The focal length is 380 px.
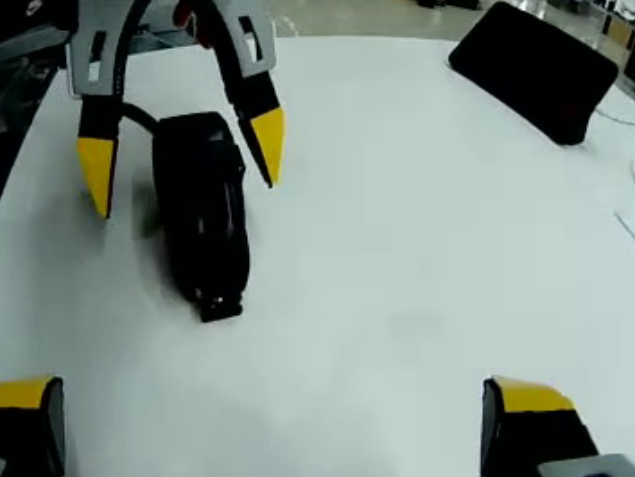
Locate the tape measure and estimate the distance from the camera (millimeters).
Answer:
(203,223), 177 millimeters

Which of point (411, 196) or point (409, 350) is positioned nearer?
point (409, 350)

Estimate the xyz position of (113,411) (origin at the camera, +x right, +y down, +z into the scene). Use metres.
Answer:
(-0.098, 0.091, 0.158)

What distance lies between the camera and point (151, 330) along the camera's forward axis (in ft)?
0.632

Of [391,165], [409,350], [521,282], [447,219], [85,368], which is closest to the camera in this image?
[85,368]

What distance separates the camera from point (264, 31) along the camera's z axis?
0.178 m

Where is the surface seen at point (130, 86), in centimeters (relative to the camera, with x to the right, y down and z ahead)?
(-21.1, -17.3, 37.2)

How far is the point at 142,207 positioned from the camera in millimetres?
253

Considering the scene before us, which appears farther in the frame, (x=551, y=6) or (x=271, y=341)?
(x=551, y=6)

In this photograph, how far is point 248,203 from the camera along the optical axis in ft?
0.880

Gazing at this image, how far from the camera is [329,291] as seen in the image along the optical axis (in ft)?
0.747

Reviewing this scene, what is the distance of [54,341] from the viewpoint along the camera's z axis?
17.4 cm

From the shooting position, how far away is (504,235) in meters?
0.281

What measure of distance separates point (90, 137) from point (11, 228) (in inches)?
5.29

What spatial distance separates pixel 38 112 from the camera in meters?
0.327

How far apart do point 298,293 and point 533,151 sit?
1.081 feet

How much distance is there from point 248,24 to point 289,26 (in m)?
2.913

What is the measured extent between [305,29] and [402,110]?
2677 millimetres
